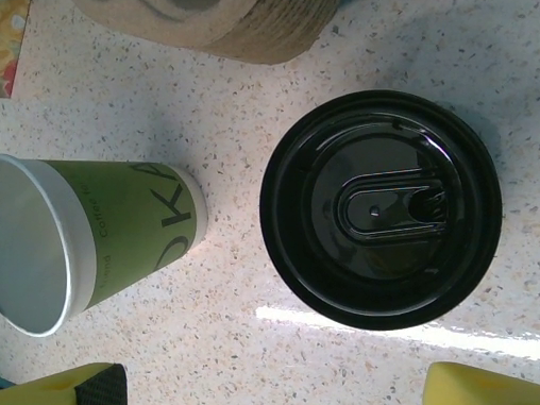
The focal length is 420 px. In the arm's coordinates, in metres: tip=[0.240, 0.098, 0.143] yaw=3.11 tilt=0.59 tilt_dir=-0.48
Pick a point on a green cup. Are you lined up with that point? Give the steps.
Green cup: at (83, 241)
Going straight down, the gripper lands at: (387, 269)
Gap right in the image ≈ -0.115 m
Gap up in the image ≈ 0.010 m
Image right, in the arm's axes = (cos(yaw), sin(yaw)) = (cos(3.11), sin(3.11)) = (-1.000, 0.032)
Image up, in the arm's axes = (-sin(yaw), cos(yaw)) = (-0.032, -1.000)
Move = gap right · image right + gap up · image up = -0.115 · (-1.000, 0.032) + 0.010 · (-0.032, -1.000) = (0.115, -0.014) m
Goal = tip + move = (0.240, 0.098) + (0.115, -0.014) = (0.355, 0.084) m
Length of the move = √(0.115² + (-0.014)²) = 0.116 m
Lined up (within 0.02 m)? 0.116 ≥ 0.02, so no
